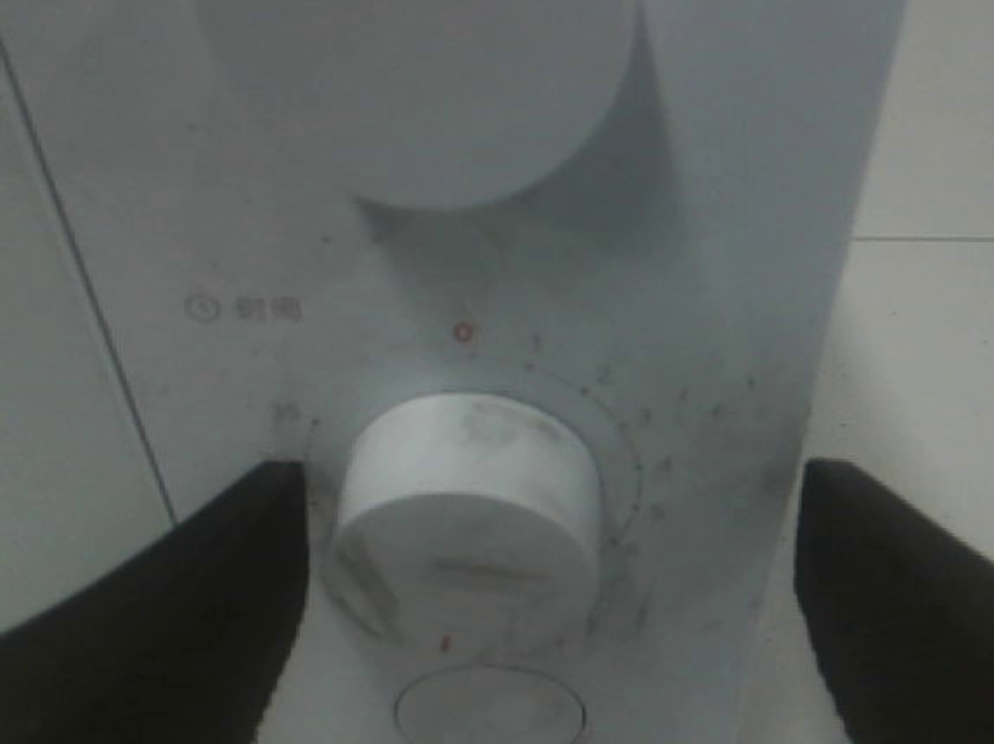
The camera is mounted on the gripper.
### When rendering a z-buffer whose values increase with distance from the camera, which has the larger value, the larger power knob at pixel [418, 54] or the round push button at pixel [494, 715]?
the round push button

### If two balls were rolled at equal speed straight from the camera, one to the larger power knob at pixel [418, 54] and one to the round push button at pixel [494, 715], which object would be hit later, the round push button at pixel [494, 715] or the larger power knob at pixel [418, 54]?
the round push button

